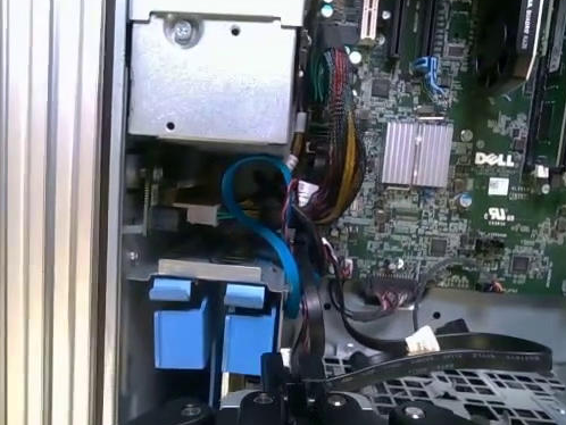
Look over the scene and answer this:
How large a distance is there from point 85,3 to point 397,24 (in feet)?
0.743

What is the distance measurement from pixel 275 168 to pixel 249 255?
55mm

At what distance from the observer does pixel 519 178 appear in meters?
0.317

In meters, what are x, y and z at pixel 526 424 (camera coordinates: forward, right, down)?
(0.262, 0.141, 0.123)

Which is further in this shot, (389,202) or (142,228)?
(389,202)

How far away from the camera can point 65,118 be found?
33.9 cm

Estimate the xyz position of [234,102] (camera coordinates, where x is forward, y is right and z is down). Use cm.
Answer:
(17.2, -1.9, -4.2)

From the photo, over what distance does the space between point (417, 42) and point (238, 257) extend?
0.653 ft

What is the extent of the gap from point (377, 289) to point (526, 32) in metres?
0.176

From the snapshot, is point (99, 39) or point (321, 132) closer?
point (321, 132)

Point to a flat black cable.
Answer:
[447, 358]

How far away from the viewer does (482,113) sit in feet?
1.027

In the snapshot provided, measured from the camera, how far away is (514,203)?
0.319 meters

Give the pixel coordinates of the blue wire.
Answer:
[263, 230]

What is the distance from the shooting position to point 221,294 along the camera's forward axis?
0.660 feet

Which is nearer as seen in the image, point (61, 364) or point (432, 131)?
point (432, 131)

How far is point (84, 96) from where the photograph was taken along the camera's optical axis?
0.338m

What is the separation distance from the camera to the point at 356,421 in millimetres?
103

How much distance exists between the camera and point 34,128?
339 millimetres
